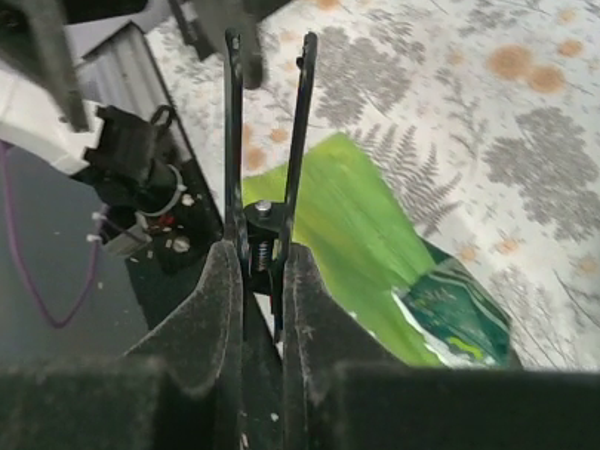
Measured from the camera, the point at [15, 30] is 18.0 cm away.
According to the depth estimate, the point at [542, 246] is 50.0 cm from the camera.
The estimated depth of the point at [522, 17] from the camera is 58.1 cm.
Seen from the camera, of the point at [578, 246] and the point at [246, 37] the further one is the point at [578, 246].
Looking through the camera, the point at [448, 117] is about 57.5 cm away.
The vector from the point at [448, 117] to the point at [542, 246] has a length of 15.6 cm.
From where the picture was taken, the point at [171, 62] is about 76.8 cm away.
